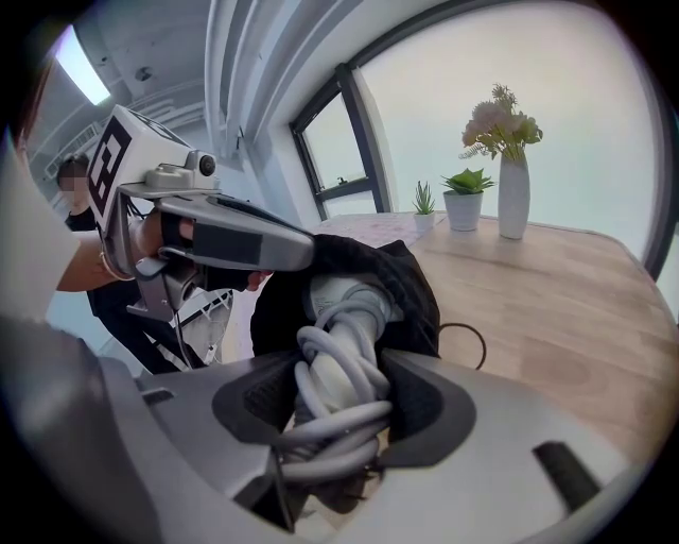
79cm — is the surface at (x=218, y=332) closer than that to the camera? No
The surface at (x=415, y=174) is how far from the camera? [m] About 0.904m.
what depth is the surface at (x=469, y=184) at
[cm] Estimated at 29.2cm.
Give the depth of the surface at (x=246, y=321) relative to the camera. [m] I'd say 0.313m.
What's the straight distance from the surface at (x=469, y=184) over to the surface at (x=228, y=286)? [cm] The distance is about 48.9cm.
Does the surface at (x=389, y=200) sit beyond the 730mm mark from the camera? Yes
